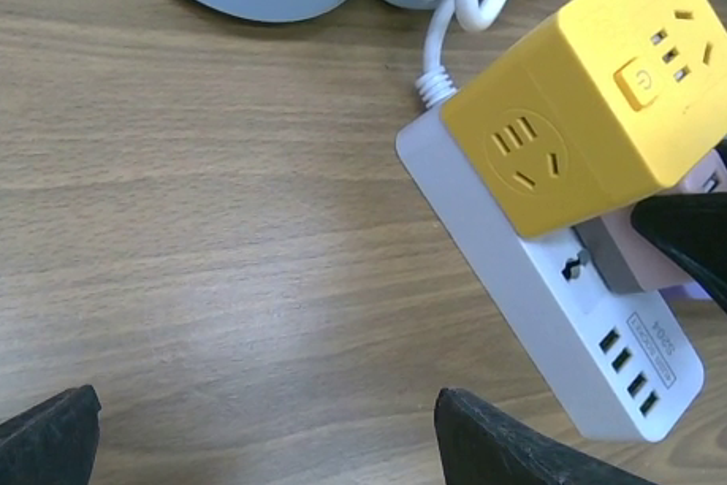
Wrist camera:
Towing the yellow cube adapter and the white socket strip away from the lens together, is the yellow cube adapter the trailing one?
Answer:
yes
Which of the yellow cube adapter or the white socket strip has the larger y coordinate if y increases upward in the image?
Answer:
the yellow cube adapter
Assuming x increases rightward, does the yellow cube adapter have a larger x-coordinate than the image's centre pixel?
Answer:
yes
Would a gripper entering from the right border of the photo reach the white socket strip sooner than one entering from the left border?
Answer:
yes
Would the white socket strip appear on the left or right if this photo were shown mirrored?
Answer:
left
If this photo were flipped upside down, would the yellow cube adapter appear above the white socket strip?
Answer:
no
